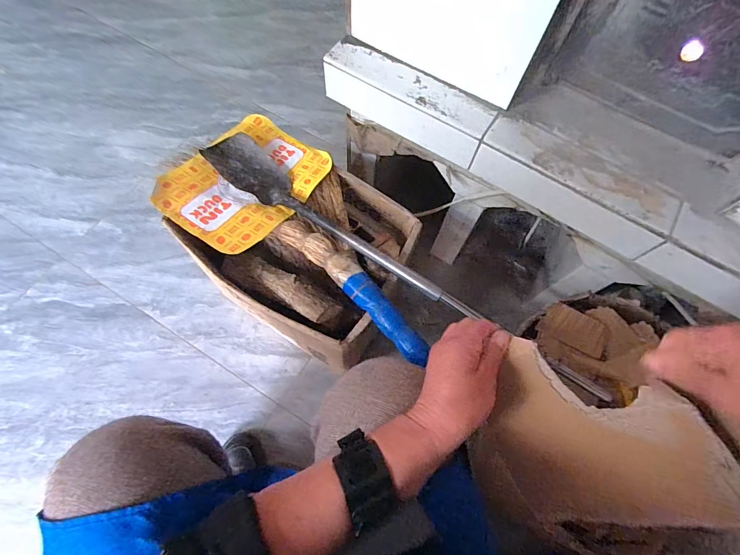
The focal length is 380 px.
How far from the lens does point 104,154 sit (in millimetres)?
950

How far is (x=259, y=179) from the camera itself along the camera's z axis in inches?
22.70

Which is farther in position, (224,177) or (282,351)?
(282,351)

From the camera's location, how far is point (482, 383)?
30.5cm

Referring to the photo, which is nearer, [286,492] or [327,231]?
[286,492]

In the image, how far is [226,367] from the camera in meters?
0.793

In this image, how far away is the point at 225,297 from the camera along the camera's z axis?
2.714ft

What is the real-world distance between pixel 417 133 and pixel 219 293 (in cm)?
55.8

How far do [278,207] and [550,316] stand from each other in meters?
0.440

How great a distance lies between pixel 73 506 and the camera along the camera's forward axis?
0.298 metres

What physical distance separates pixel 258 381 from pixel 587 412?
625 mm

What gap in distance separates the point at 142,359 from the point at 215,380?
6.60 inches

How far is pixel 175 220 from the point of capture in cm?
50.9

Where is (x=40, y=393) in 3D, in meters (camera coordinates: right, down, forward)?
(-0.671, 0.236, 0.771)

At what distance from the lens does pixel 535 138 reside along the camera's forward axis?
46.9 centimetres

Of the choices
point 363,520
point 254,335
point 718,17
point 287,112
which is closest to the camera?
point 363,520

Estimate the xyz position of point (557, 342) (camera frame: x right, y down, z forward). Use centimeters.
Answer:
(28.3, 9.8, 57.1)

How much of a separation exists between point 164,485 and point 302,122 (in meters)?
0.911

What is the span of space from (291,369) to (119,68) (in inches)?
38.77

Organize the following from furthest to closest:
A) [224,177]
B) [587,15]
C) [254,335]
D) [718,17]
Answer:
[254,335] → [224,177] → [587,15] → [718,17]

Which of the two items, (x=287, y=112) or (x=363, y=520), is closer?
(x=363, y=520)

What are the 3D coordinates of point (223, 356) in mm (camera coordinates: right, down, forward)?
(-309, 167, 799)

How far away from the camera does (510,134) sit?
18.60 inches
